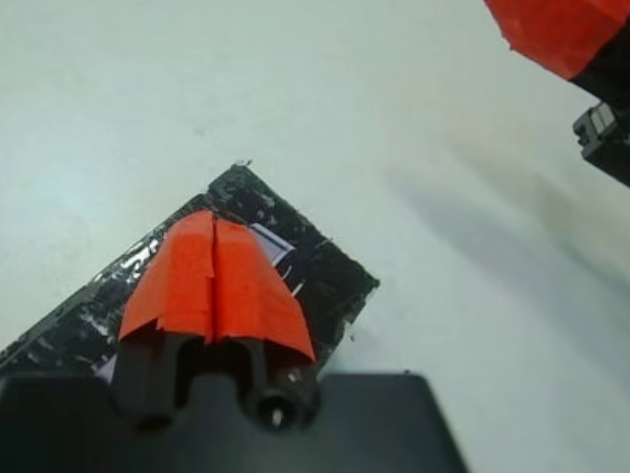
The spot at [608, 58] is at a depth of 0.186 m.
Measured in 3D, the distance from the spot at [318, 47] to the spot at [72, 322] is 0.203 m.
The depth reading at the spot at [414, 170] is 0.225 m.
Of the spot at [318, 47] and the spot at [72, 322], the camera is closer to the spot at [72, 322].
